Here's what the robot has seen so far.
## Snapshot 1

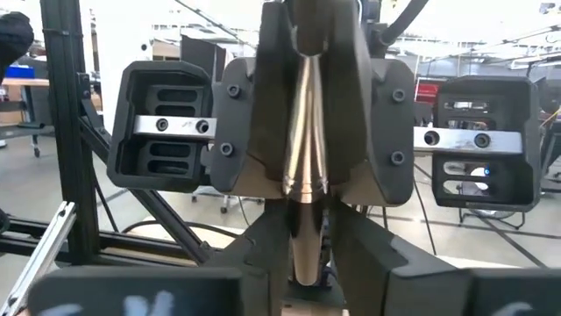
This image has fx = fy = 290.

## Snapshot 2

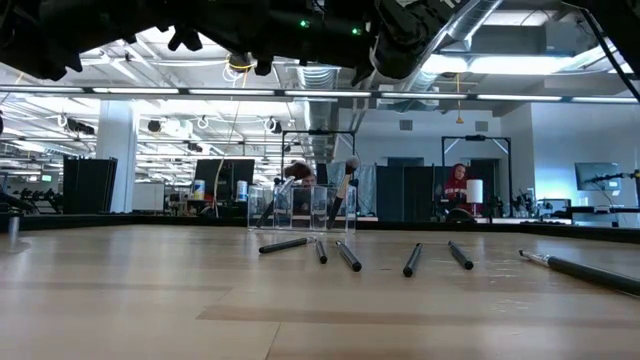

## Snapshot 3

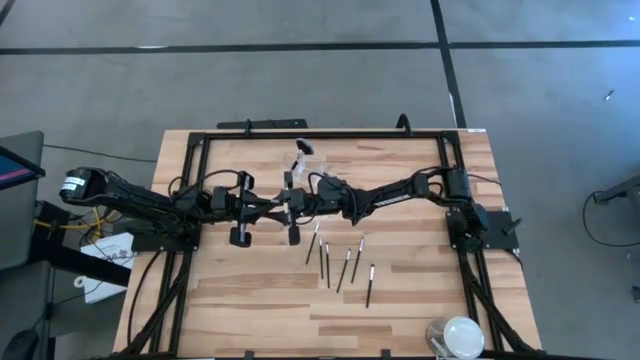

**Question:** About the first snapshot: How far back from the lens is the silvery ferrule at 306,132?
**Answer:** 0.08 m.

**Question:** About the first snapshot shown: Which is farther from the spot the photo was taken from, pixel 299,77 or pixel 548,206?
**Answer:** Pixel 548,206.

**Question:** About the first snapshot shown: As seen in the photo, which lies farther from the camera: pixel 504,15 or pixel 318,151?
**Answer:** Pixel 504,15.

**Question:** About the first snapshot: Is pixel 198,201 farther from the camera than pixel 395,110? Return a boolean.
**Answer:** True

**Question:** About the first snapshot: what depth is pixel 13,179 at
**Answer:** 2.73 m.

